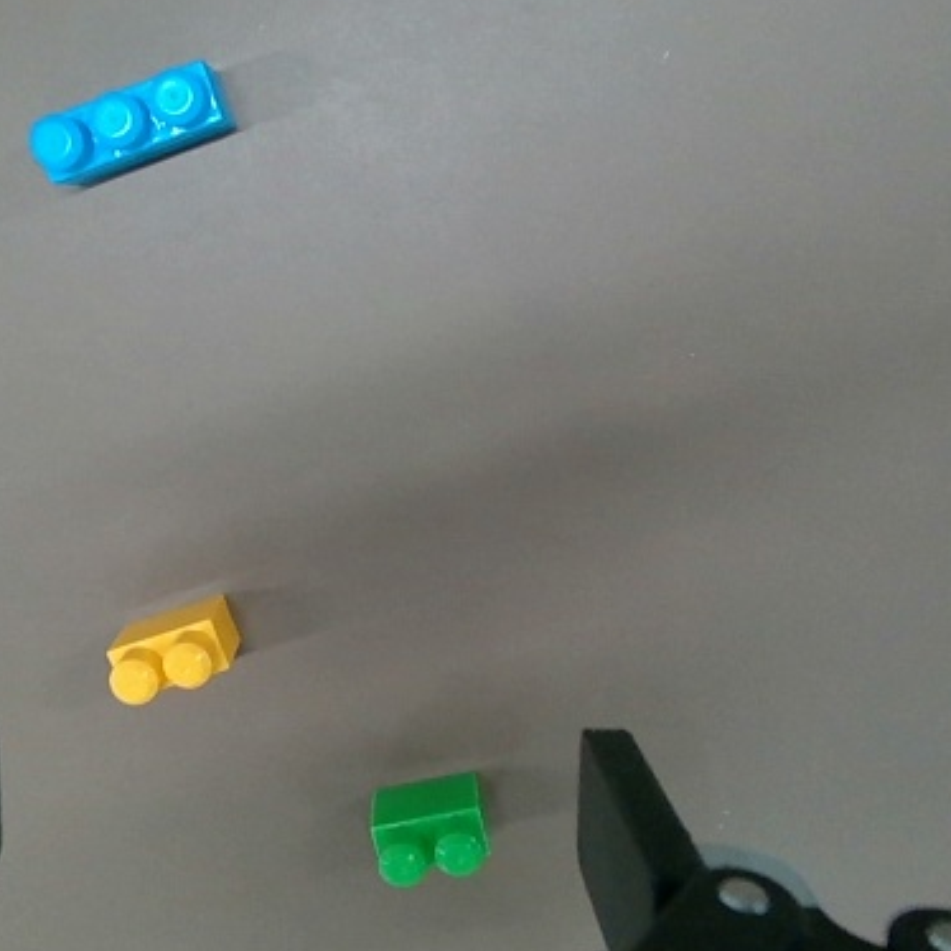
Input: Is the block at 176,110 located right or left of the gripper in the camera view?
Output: Left
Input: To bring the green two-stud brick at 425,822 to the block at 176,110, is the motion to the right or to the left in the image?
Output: Left
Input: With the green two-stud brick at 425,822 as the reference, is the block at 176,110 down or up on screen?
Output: Up
